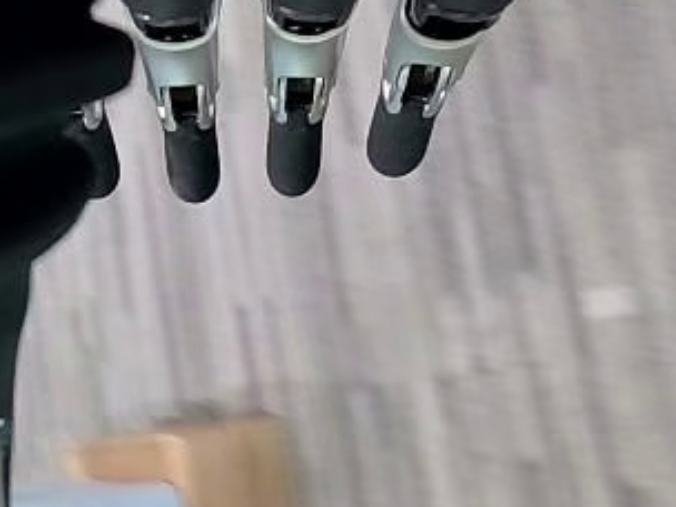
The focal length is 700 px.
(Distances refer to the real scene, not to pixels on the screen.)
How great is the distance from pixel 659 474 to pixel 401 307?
0.808ft

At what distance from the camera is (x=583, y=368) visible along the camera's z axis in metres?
0.545

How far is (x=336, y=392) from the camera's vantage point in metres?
0.734

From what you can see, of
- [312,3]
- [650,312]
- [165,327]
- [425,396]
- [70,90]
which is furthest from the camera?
[165,327]

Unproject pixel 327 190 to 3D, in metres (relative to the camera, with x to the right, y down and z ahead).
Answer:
(-0.011, -0.064, 0.722)

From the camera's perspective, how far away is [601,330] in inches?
21.06

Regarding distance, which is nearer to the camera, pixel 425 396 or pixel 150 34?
pixel 150 34

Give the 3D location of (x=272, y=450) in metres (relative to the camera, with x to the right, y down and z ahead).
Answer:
(-0.071, 0.214, 0.748)

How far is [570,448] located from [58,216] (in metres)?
0.553

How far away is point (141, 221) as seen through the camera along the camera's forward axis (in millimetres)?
1004

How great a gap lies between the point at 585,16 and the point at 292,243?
0.360m

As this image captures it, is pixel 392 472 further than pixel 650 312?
Yes

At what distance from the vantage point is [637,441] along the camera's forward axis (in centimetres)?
52.3

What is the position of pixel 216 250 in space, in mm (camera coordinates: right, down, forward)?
(-152, -4, 869)

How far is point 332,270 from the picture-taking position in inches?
28.52

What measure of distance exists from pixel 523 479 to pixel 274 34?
0.522 metres

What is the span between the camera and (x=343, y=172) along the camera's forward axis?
70.5cm

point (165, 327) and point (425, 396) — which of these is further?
point (165, 327)

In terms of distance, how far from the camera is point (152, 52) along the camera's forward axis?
0.142 m

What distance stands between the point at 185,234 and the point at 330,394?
1.043ft

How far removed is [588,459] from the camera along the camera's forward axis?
54.8 centimetres

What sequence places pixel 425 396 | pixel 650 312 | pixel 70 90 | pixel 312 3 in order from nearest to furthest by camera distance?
pixel 70 90 → pixel 312 3 → pixel 650 312 → pixel 425 396

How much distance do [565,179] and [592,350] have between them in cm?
12.8
